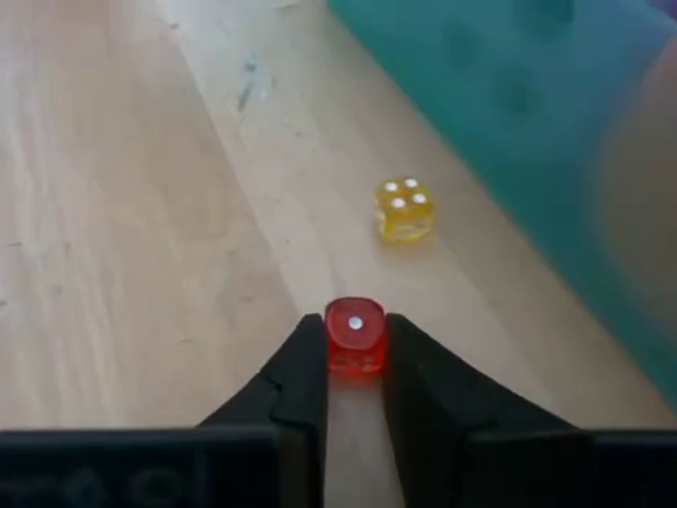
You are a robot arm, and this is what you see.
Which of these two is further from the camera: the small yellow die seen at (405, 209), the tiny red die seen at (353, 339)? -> the small yellow die
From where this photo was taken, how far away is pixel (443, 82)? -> 154 mm
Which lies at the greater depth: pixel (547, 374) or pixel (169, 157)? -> pixel (169, 157)
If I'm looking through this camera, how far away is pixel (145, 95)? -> 180 mm
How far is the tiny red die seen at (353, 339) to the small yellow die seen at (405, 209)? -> 49 mm
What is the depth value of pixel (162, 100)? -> 178 mm
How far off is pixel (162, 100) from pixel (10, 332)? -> 100 mm
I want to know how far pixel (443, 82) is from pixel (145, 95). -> 112 mm
